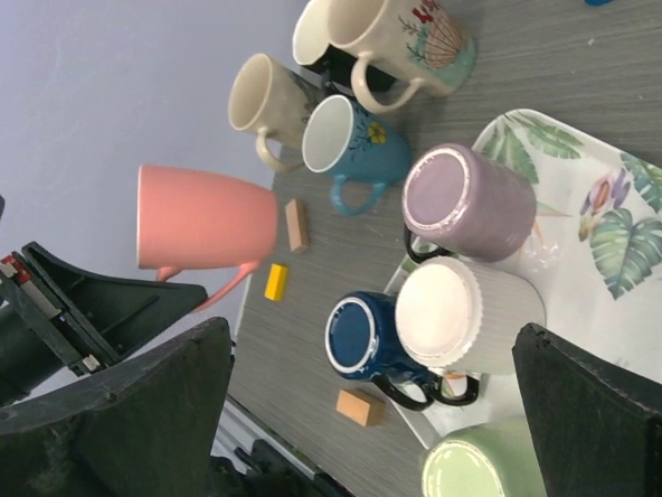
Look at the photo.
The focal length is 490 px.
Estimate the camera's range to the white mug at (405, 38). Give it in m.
0.443

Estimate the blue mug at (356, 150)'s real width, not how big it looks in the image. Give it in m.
0.112

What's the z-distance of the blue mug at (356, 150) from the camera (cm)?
48.1

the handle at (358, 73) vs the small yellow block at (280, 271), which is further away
small yellow block

